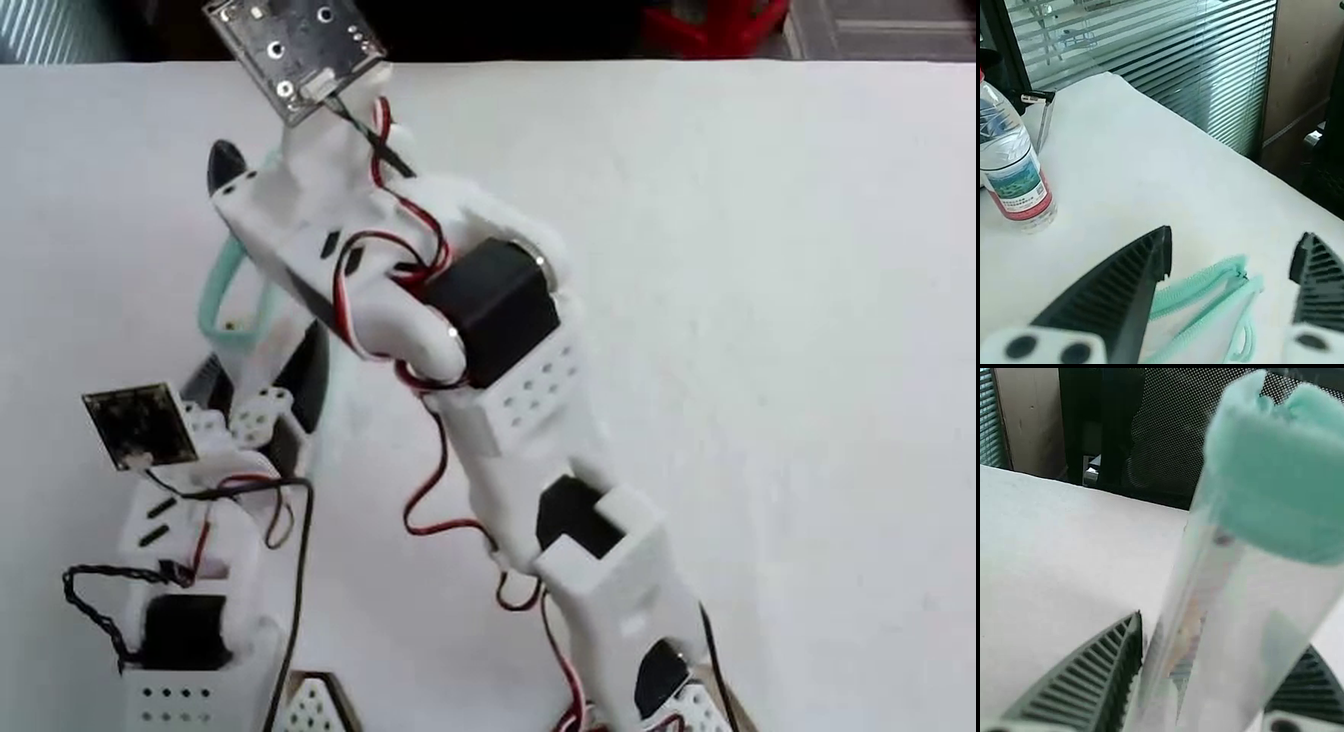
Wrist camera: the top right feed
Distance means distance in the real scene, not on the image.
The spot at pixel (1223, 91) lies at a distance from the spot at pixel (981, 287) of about 831 mm.
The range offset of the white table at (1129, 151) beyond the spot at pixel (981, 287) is 148 mm.
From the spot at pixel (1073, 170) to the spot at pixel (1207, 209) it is 213 mm.
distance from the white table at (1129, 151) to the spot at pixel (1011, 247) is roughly 219 mm
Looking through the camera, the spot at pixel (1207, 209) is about 476 mm away.
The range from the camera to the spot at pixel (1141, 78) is 820 mm.
